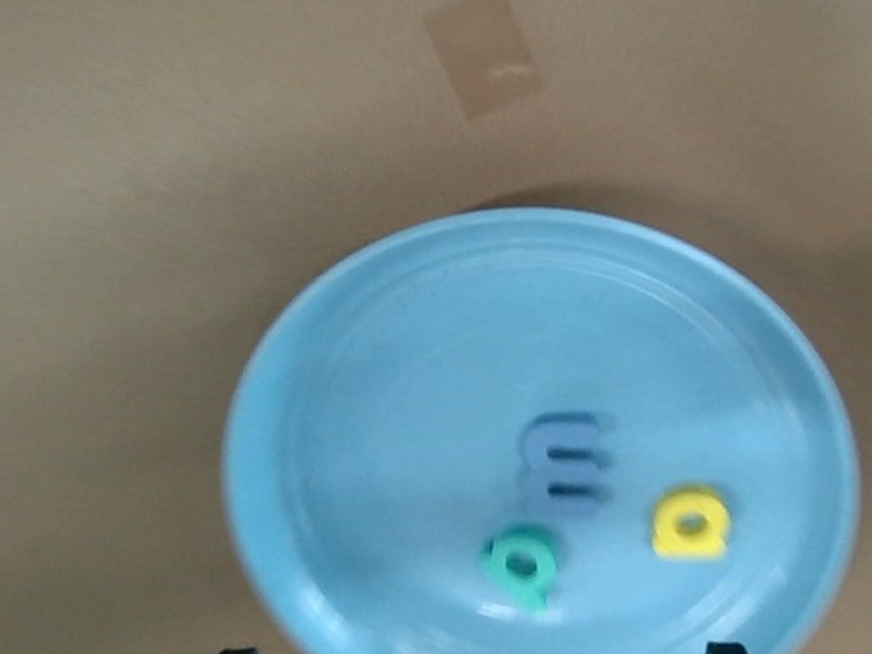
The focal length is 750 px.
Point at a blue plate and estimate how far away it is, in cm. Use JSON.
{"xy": [396, 390], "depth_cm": 24.3}
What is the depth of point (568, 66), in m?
0.208
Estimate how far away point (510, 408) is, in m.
0.244
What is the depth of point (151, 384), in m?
0.255
